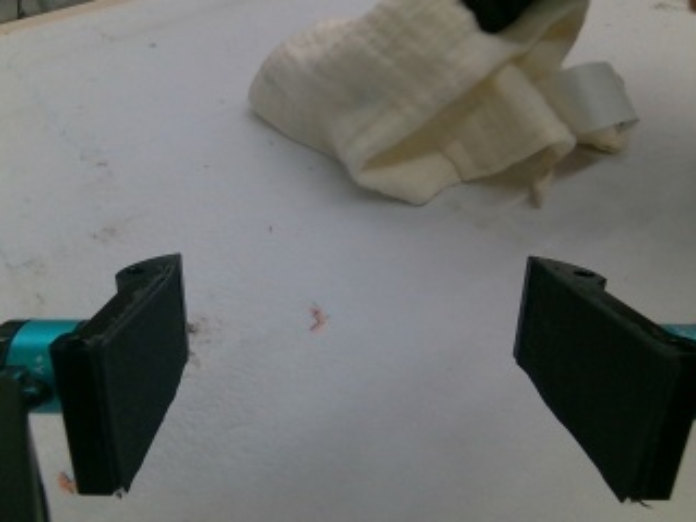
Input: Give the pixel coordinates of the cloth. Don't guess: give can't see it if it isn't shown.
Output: x=423, y=98
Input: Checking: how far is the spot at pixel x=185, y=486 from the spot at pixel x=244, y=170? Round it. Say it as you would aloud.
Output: sixteen centimetres
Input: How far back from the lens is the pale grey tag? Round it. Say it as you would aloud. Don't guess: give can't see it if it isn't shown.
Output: twenty-five centimetres
